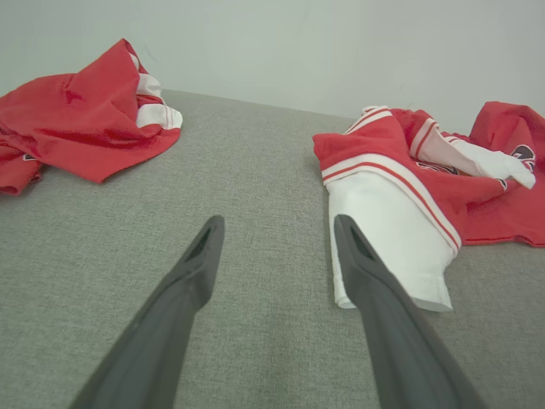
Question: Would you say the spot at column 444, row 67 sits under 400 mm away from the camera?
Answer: no

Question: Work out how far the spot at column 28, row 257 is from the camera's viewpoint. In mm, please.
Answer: roughly 179 mm

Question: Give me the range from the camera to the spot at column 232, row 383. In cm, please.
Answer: roughly 14.8 cm

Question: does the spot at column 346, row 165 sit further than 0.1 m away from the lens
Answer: yes

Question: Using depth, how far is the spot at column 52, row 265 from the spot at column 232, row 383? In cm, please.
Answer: roughly 13.6 cm

